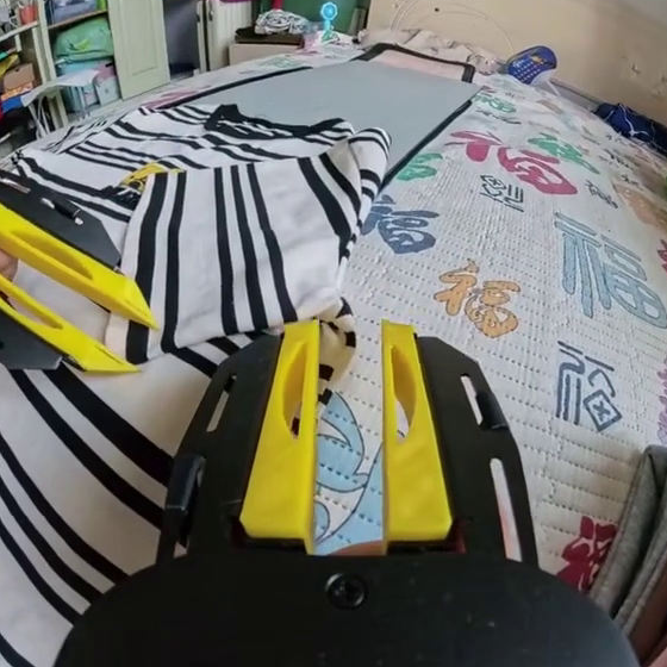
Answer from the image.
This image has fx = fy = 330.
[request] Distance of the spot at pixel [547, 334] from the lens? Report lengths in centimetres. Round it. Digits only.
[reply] 31
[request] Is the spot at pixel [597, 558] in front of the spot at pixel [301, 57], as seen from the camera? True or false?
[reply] true
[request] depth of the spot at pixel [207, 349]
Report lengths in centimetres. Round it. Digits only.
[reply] 28
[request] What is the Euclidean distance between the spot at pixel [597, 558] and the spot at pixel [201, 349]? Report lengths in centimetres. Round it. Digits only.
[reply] 37
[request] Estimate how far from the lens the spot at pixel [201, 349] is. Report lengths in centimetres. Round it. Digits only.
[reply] 28
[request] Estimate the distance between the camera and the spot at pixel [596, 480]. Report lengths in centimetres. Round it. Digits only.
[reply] 22
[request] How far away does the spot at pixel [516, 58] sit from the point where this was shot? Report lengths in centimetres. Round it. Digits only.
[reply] 167
